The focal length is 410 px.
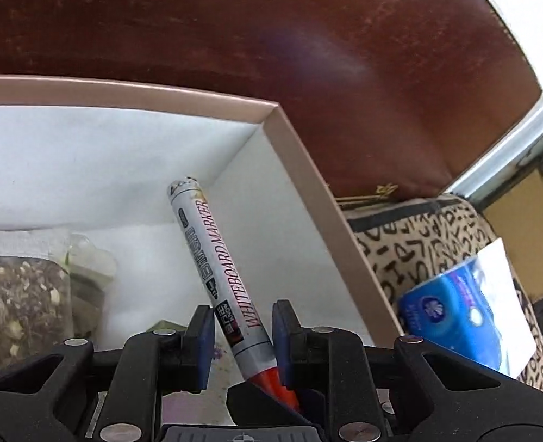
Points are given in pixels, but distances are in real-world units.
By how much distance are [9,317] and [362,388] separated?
128 millimetres

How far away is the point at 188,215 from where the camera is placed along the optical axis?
0.160 meters

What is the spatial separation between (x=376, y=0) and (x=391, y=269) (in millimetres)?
265

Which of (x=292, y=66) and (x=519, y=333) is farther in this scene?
(x=519, y=333)

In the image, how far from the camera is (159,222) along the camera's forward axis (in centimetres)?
25.0

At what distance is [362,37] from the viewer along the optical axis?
19.8 cm

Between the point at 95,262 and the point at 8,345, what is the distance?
9.0cm

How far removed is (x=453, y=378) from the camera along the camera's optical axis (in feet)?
0.271

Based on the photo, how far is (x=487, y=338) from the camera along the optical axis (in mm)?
308

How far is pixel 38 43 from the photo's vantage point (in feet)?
0.376

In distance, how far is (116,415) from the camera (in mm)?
64

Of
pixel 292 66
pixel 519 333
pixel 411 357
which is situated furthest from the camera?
pixel 519 333

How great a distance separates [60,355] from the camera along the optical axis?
8.3 cm

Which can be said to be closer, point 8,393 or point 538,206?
point 8,393

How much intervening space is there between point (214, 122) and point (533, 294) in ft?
4.192

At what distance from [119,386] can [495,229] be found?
4.298 ft

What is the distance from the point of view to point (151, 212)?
0.773ft

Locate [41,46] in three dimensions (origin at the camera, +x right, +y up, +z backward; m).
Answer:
(-0.079, 0.061, -0.116)

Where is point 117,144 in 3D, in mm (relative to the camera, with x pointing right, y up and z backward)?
(-68, 34, -169)

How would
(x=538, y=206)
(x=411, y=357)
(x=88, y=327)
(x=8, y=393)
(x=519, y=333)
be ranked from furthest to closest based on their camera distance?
(x=538, y=206) > (x=519, y=333) > (x=88, y=327) > (x=411, y=357) > (x=8, y=393)

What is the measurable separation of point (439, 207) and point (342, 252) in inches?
16.11

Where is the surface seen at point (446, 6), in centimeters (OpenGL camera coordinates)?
(10.7, 12.7, -20.4)

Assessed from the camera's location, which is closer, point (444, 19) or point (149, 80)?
point (149, 80)
